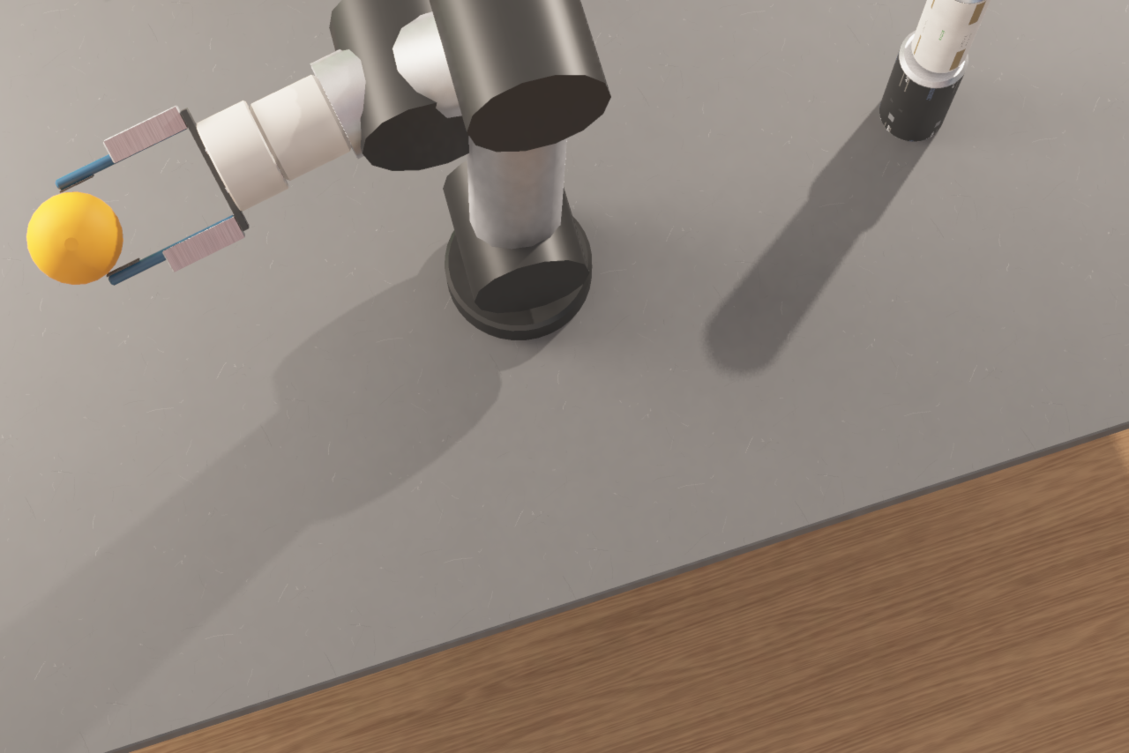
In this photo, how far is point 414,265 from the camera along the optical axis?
1.691 m

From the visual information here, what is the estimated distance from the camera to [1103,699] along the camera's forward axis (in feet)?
8.000

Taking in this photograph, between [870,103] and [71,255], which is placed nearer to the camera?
[71,255]

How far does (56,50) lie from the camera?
5.811 ft

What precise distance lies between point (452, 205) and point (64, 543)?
0.485m

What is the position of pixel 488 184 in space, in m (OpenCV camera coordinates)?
(-0.063, -0.160, 1.415)

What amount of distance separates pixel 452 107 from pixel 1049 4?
2.553 feet

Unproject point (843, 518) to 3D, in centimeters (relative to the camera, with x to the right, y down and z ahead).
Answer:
(26.5, 13.5, 161.8)

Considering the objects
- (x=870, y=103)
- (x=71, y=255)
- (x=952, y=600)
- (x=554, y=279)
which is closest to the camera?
(x=71, y=255)

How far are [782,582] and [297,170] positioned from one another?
1338 millimetres

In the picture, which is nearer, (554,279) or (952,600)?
(554,279)

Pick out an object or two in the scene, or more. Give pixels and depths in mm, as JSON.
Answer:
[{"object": "can", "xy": [917, 96], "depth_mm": 1640}]

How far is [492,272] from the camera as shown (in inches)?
60.06

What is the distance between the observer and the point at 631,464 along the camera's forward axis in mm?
1624

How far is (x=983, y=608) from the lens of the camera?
2.482 metres

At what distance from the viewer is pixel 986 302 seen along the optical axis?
65.90 inches

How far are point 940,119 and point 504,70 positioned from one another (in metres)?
0.643

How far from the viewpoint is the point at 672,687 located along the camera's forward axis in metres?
2.448
